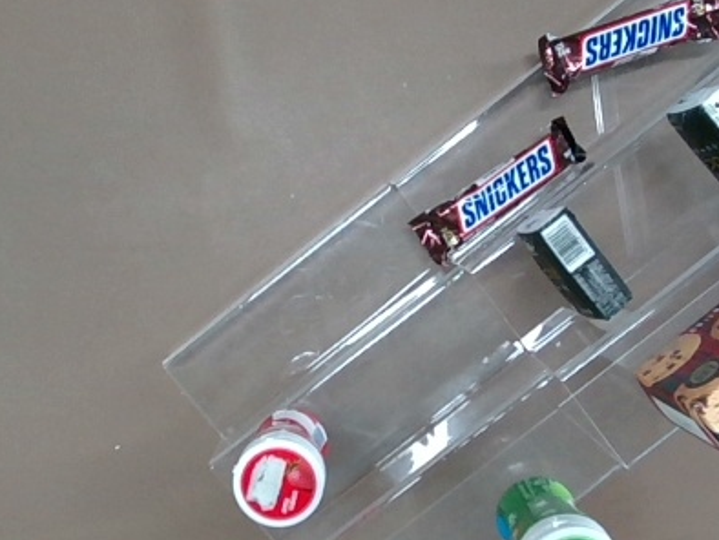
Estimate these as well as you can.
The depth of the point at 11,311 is 59 cm.
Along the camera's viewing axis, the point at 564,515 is 36 cm out.
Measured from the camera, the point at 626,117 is 57 cm away.
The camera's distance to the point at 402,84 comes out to 58 cm.
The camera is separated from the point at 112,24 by 58 cm.
